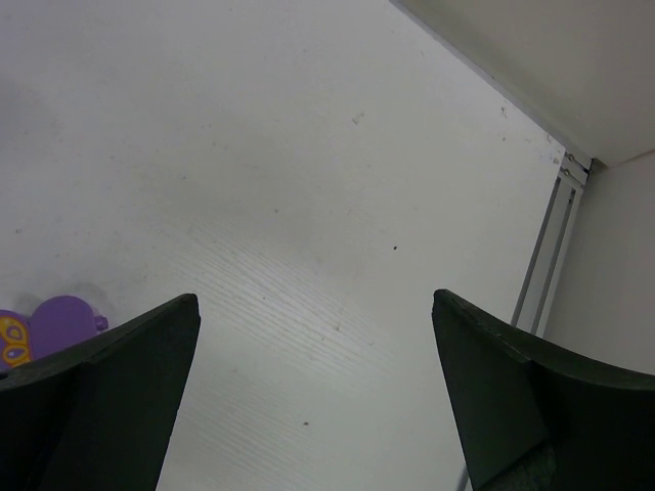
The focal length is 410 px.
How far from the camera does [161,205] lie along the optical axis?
1.136 ft

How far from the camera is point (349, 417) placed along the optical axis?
0.360 m

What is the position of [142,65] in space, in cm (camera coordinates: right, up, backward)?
(-17.3, 16.9, -37.0)

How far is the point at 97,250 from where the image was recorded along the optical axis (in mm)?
321

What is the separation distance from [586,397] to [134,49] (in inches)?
17.06

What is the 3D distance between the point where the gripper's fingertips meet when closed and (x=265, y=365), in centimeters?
21.8

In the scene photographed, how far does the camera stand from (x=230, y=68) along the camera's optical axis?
402 millimetres

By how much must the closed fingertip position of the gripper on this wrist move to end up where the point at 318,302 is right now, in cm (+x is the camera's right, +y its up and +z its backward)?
(-0.5, -3.1, -22.6)

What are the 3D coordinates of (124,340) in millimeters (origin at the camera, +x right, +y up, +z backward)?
(-50, -22, -98)

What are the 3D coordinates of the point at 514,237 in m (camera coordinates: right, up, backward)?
(0.220, 0.013, -0.481)

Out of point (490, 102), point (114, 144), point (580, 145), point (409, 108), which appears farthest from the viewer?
point (580, 145)

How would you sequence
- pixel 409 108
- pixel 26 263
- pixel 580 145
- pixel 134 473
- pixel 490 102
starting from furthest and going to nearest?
1. pixel 580 145
2. pixel 490 102
3. pixel 409 108
4. pixel 26 263
5. pixel 134 473

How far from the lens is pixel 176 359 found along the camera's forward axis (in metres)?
0.126

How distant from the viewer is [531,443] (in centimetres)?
7.7

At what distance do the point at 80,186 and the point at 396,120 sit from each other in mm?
325

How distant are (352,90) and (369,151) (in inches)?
2.94

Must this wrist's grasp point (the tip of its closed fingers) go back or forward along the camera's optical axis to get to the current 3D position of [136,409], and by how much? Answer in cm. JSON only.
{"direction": "back", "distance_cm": 4.9}

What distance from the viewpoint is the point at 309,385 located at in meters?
0.355

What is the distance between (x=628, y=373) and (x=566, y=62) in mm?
551

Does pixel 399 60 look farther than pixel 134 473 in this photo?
Yes

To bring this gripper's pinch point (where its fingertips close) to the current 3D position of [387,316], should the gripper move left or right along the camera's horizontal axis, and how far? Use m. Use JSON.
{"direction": "right", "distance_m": 0.062}

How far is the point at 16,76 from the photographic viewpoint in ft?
1.083

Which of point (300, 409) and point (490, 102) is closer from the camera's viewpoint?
point (300, 409)

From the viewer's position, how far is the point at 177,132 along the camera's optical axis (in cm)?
36.7

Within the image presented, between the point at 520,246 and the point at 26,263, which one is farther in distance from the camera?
the point at 520,246

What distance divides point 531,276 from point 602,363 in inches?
17.52

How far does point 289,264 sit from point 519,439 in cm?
30.3
